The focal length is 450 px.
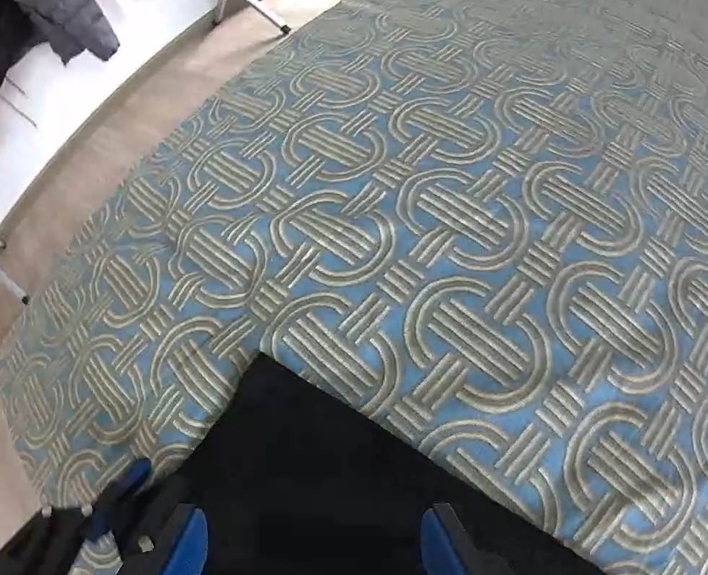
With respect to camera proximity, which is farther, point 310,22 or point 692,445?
point 310,22

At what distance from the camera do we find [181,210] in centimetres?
28.1

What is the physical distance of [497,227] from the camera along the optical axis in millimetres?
231

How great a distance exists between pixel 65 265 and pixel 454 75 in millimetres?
320

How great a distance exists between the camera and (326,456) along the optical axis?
7.61 inches

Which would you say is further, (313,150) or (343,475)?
(313,150)

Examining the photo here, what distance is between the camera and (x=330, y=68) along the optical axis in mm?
323

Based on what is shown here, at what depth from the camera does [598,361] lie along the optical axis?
0.624 feet

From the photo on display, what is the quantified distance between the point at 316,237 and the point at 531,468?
0.529 ft

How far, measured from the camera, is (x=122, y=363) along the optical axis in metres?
0.237

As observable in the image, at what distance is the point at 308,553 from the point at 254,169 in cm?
23.0

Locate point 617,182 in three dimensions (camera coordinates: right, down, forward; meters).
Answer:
(0.158, -0.072, 0.234)

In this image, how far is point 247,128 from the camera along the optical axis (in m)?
0.305

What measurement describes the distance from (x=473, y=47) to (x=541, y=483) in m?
0.311

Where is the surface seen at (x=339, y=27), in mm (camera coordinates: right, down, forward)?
(-8, -238, 354)

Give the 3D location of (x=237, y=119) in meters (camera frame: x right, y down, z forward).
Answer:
(-0.082, -0.130, 0.313)

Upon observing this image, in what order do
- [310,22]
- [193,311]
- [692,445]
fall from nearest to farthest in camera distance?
[692,445]
[193,311]
[310,22]

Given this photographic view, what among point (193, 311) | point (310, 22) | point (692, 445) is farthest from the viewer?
point (310, 22)

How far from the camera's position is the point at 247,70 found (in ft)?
1.133

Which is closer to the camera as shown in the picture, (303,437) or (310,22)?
(303,437)

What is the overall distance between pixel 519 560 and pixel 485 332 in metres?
0.105

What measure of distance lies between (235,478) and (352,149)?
20.3cm

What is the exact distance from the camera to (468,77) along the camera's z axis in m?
0.294
